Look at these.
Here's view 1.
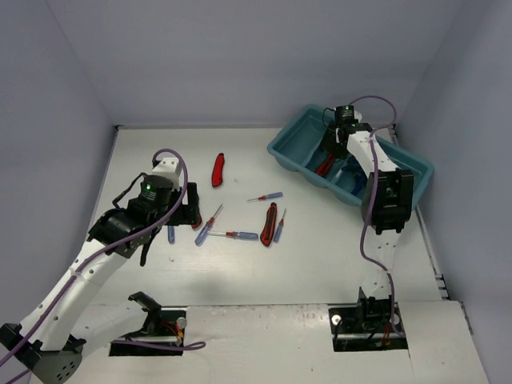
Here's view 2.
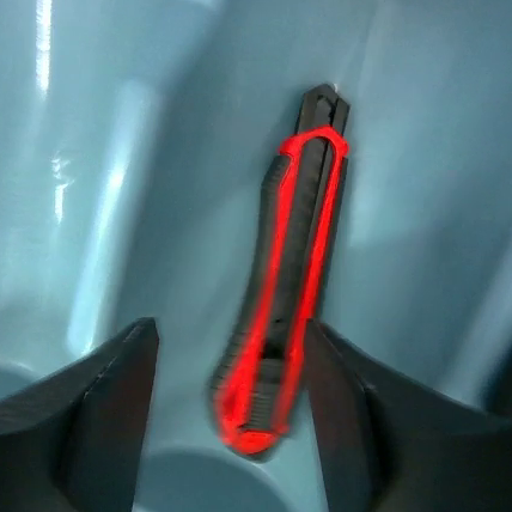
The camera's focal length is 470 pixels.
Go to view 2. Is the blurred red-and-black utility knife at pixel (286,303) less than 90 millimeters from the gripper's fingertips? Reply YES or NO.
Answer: YES
